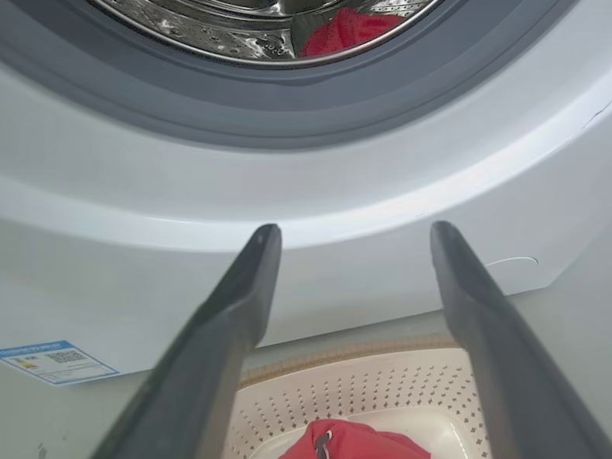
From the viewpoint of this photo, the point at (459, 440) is 401 millimeters away.
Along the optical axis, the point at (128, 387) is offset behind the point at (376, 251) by 148 millimeters.
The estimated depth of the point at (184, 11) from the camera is 531 millimeters.
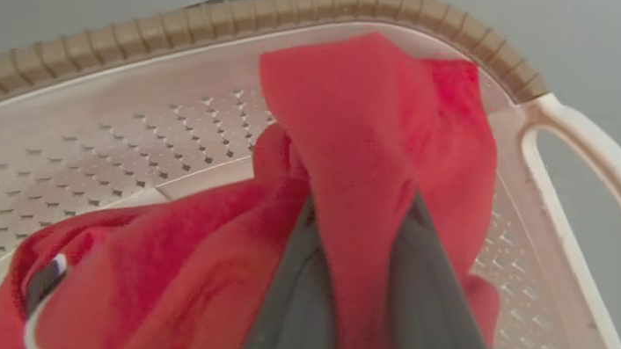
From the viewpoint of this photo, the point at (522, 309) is 203 millimeters away.
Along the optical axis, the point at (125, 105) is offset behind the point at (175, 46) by 23 millimeters.
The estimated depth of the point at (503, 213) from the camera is 191 millimeters.
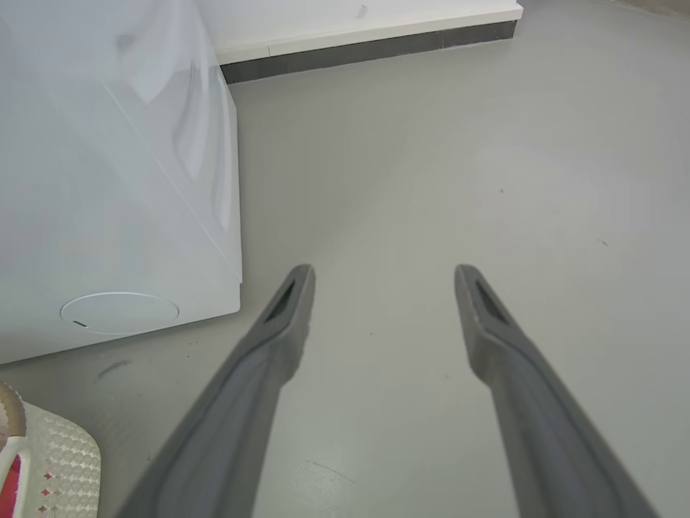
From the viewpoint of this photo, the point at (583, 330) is 439 millimeters away.
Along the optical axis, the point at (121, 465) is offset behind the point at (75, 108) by 197 millimeters.
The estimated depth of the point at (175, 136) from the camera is 381 millimeters.
